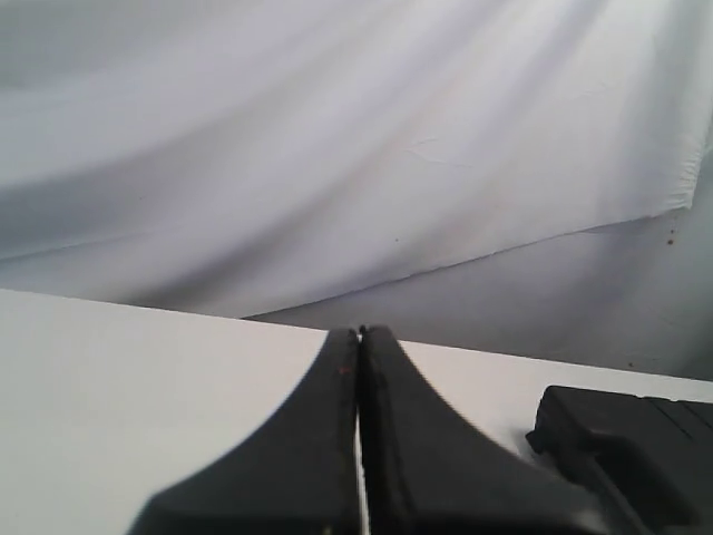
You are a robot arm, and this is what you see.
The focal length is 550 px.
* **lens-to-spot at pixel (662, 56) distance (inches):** 34.1
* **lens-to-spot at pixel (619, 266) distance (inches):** 39.3
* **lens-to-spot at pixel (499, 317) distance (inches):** 40.4
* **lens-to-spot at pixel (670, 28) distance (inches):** 33.5
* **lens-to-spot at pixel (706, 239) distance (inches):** 38.7
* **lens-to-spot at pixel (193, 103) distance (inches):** 32.1
